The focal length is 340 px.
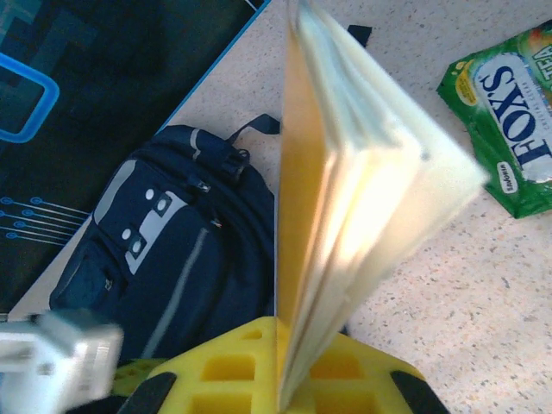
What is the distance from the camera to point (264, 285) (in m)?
0.309

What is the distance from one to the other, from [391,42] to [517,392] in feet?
1.017

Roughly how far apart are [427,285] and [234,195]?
20.0cm

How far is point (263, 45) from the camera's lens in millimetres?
455

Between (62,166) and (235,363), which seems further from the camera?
(62,166)

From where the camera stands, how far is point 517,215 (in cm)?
23.1

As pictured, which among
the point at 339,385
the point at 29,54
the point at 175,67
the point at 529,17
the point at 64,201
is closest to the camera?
the point at 339,385

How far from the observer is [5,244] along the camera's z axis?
2.166 ft

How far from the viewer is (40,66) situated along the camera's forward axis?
45.3 cm

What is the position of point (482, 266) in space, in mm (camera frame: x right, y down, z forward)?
(148, 41, 241)

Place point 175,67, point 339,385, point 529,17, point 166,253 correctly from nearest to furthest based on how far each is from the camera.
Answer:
1. point 339,385
2. point 529,17
3. point 166,253
4. point 175,67

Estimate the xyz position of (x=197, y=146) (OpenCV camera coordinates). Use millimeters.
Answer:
(-100, -80, 422)

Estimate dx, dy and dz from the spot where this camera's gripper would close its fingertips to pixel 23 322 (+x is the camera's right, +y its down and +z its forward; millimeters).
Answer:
(-138, 26, 87)

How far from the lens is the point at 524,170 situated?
0.225m

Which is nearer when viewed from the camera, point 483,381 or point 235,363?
point 235,363

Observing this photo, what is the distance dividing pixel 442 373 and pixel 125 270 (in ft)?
1.130

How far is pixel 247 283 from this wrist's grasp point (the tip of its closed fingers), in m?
0.218

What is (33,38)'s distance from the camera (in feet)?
1.401

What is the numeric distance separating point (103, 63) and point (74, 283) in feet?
1.037

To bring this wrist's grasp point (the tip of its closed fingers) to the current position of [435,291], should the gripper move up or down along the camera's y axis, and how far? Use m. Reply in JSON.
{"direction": "down", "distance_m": 0.028}

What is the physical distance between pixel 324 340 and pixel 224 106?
0.461 m

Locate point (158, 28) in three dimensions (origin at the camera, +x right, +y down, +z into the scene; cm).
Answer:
(-16.9, -25.7, 47.4)

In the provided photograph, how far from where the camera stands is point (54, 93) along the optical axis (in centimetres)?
48.5

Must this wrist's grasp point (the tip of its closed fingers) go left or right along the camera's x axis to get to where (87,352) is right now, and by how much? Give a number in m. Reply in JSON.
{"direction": "left", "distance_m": 0.098}

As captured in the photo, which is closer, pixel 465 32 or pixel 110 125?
pixel 465 32

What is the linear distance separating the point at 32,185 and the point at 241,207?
45.9 centimetres

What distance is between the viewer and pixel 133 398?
0.056m
